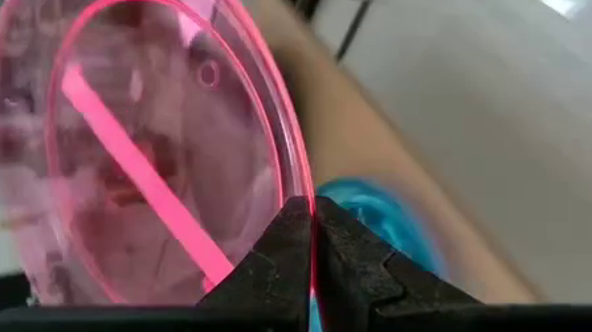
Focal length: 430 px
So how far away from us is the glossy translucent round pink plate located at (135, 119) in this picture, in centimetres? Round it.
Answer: Around 15 cm.
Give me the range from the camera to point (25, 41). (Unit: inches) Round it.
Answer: Maybe 6 in.
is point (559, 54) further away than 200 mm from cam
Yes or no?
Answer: Yes.
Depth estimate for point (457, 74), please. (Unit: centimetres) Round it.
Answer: Roughly 39 cm from the viewpoint.
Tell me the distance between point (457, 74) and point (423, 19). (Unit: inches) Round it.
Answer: Close to 3 in.
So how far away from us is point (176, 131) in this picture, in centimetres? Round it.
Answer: Approximately 15 cm.
